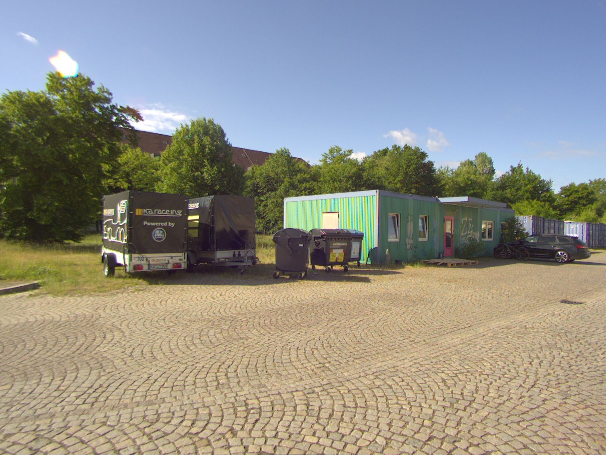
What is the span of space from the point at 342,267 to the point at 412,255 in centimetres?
512

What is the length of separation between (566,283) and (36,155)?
27061mm

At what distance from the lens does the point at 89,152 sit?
27.2 metres

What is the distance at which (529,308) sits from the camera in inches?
300

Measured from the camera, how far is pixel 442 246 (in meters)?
19.2

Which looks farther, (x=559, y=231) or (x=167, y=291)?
(x=559, y=231)

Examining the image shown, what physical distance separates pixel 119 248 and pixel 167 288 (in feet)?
6.65

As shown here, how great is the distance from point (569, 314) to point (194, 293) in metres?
7.37

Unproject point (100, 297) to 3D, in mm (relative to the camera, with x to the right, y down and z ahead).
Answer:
(-4040, 1343, 7411)

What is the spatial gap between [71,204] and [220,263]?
1835 cm

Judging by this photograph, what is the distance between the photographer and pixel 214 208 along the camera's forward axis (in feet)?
37.6

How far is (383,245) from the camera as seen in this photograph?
15670 mm

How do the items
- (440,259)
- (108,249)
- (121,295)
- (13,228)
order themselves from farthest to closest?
(13,228) > (440,259) > (108,249) > (121,295)

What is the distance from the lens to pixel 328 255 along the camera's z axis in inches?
494

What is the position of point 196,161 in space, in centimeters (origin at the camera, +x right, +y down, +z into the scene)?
(-1046, -622, 3651)

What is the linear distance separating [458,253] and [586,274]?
6997 millimetres

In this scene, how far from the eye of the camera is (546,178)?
78.9 meters

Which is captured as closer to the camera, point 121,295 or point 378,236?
point 121,295

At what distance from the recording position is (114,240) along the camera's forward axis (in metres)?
10.2

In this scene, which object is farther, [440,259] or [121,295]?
[440,259]

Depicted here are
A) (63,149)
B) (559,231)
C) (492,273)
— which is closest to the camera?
(492,273)

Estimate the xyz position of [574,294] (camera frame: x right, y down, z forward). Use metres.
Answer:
(7.00, 1.66, 9.61)

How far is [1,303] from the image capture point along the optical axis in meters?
7.14
